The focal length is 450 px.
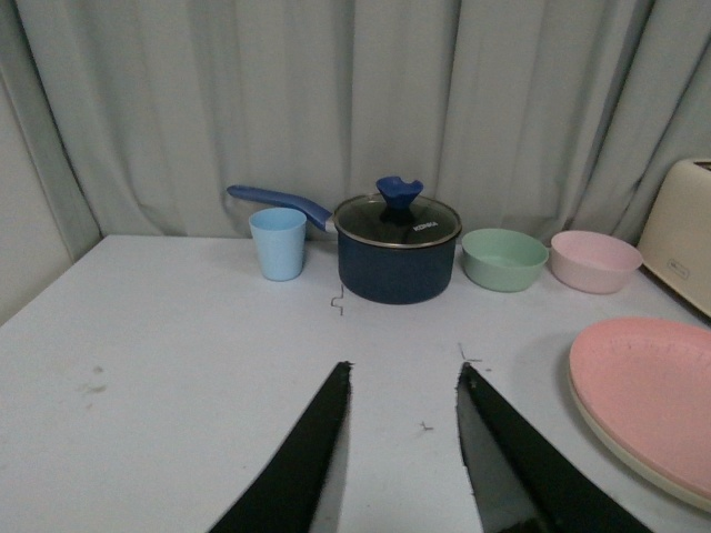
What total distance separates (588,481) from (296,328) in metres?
0.48

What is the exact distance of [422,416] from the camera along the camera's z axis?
421 millimetres

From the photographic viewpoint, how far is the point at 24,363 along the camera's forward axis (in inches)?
18.81

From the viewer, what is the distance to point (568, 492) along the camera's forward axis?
0.06 metres

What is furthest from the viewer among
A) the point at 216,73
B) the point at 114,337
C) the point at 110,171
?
the point at 110,171

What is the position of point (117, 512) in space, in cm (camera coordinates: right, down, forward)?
(-18.4, 18.5, 33.9)

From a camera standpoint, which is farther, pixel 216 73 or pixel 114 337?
pixel 216 73

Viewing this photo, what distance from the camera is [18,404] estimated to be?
0.43 meters

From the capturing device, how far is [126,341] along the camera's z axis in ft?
1.68

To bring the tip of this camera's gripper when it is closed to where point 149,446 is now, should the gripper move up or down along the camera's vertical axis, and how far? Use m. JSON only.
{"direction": "down", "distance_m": 0.133}

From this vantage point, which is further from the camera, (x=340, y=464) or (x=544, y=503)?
(x=340, y=464)

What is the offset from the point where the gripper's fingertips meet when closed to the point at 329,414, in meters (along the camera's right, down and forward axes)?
(-0.014, 0.004, -0.022)

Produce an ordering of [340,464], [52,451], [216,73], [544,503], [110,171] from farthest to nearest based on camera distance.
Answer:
[110,171]
[216,73]
[52,451]
[340,464]
[544,503]

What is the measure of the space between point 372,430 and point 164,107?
0.48m

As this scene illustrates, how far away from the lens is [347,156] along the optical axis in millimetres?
624

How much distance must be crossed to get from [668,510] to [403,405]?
0.22m

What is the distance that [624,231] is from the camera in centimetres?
68.7

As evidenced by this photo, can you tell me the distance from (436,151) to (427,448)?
0.40m

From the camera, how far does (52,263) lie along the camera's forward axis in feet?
2.04

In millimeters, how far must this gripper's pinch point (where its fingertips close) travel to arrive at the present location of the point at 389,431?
330

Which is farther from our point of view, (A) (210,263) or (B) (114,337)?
(A) (210,263)

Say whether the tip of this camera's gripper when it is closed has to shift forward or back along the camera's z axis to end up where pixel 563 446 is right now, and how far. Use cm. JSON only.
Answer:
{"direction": "forward", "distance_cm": 28.7}

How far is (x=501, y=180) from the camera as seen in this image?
63.5 cm

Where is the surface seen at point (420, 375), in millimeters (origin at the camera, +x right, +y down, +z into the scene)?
(69, 109, 469)

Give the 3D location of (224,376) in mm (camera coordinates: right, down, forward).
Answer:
(-137, 109, 466)

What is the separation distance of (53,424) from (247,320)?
21.9cm

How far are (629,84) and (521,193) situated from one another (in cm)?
18.8
